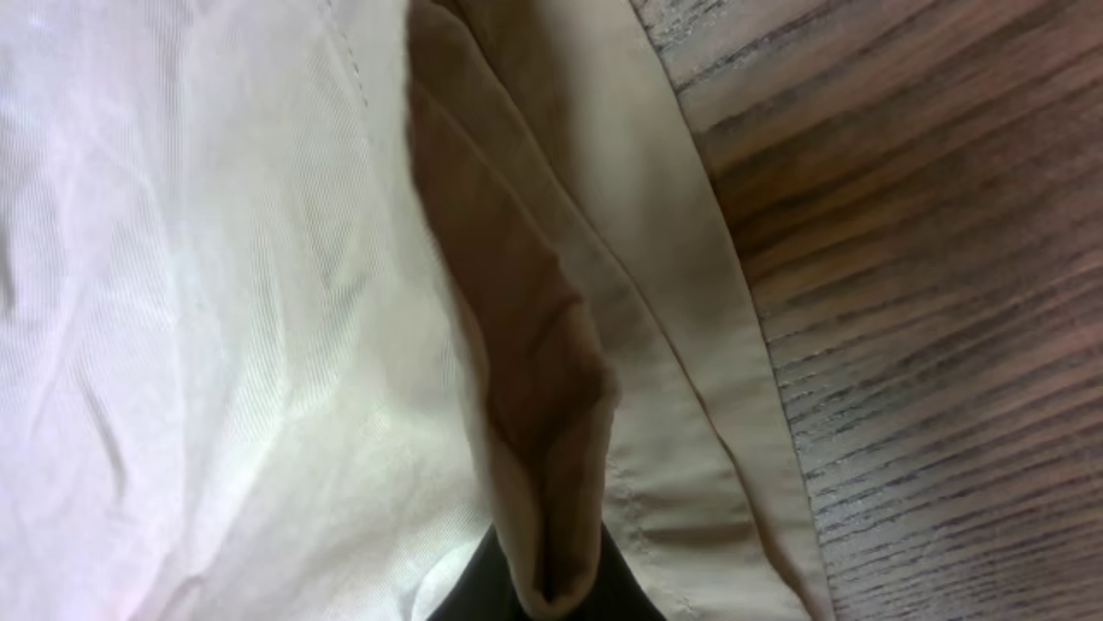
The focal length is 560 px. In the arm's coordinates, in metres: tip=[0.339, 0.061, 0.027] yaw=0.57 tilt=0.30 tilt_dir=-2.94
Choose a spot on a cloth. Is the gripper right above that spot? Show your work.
Cloth: at (273, 330)
Spot straight below the gripper: (589, 415)
Offset right in the picture: about -0.097 m
Offset up in the picture: about 0.005 m
Picture right, in the arm's axes = (cos(yaw), sin(yaw)) = (cos(0.57), sin(0.57)) = (0.842, 0.540)
Picture up, in the arm's axes = (-sin(yaw), cos(yaw)) = (-0.540, 0.842)
Move = offset right * picture right + offset up * picture up = -0.097 * (0.842, 0.540) + 0.005 * (-0.540, 0.842) = (-0.084, -0.048) m
Target = tip + move = (0.339, 0.061) + (-0.084, -0.048) = (0.255, 0.013) m
Distance to move = sqrt((-0.084)^2 + (-0.048)^2) = 0.097 m
Lined up (within 0.02 m)? 0.097 >= 0.02, so no
